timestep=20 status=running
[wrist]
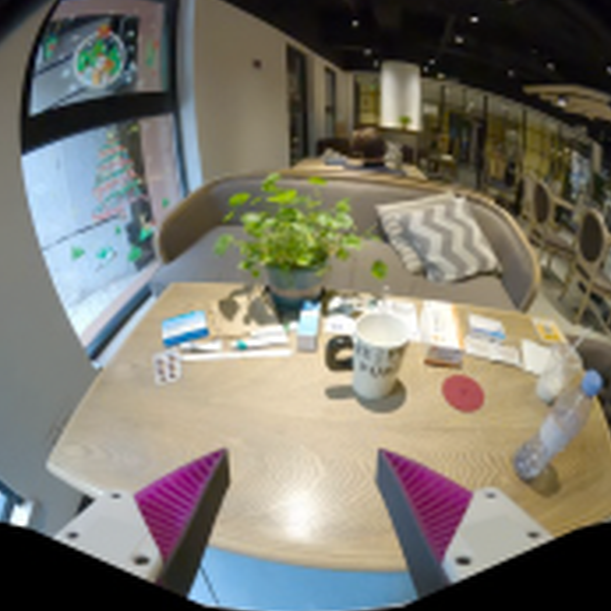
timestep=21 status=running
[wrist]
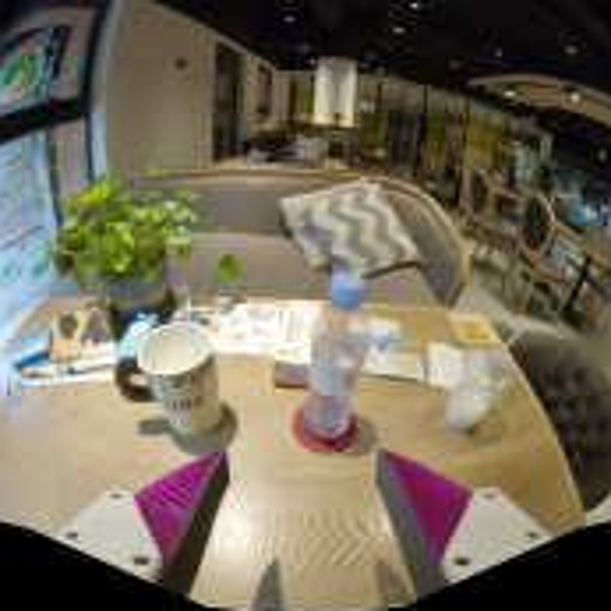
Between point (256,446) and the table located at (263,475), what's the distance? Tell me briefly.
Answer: Approximately 4.3 cm.
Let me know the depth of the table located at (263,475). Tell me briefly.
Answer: About 33.0 cm.
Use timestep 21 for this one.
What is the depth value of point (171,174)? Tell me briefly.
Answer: Estimated at 145.5 cm.
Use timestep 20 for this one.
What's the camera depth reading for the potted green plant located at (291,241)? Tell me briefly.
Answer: Looks like 61.5 cm.
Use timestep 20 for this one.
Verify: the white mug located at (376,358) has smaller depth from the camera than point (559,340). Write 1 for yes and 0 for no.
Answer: 1
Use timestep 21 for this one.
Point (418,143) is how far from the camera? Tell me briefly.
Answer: 507.3 cm from the camera.
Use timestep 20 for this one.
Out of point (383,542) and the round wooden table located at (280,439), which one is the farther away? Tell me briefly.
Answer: I think the round wooden table located at (280,439).
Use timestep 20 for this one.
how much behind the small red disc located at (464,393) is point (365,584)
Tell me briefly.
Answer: Close to 18.5 cm.
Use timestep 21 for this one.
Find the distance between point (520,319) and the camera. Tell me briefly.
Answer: It's 207.1 cm away.
